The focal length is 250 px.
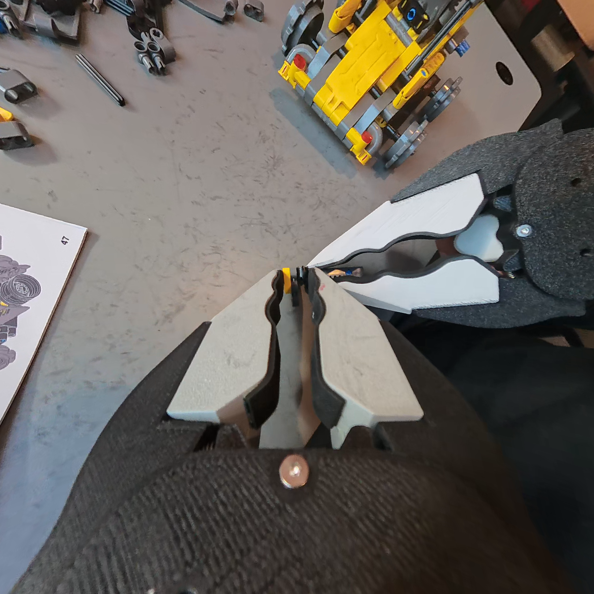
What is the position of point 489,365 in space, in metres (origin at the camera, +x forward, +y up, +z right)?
(0.213, -0.059, 0.164)

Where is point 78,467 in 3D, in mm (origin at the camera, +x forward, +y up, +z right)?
(111, -76, -97)

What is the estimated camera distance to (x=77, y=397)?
4.53 inches

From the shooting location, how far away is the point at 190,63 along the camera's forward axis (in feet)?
0.550

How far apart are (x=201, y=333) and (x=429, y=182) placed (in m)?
0.131

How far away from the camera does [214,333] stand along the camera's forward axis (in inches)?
3.52

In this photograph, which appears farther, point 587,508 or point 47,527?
point 587,508

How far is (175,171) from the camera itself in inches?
5.94

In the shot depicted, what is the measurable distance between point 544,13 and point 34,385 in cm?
71.7

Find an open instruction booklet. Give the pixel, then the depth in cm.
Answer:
[29,289], 11.5 cm

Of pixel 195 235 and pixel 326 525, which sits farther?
pixel 195 235

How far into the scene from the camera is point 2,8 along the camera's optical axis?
0.126m

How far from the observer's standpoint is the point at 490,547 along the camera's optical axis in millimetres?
41

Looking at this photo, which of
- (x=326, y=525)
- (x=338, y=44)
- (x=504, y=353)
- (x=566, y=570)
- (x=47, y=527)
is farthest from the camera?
(x=504, y=353)

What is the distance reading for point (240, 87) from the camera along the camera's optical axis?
0.179m

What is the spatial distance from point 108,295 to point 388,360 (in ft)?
0.444

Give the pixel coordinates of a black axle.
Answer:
(99, 79)

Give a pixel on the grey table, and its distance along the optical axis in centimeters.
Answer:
[199, 180], 15.5 centimeters

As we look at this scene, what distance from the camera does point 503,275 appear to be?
0.127 metres

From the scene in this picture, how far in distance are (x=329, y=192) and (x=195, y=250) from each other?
10.9cm
